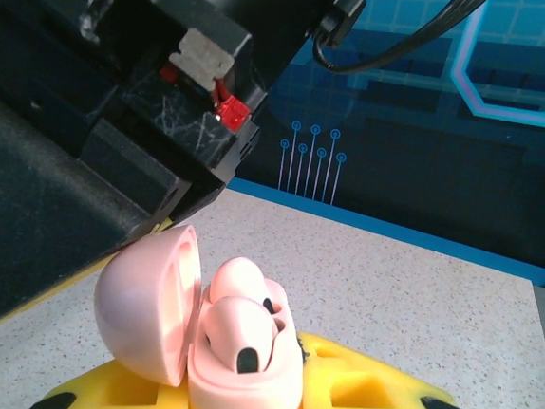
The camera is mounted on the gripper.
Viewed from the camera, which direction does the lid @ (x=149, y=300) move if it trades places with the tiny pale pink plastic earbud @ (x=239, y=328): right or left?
right
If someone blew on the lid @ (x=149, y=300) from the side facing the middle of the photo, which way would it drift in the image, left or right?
left
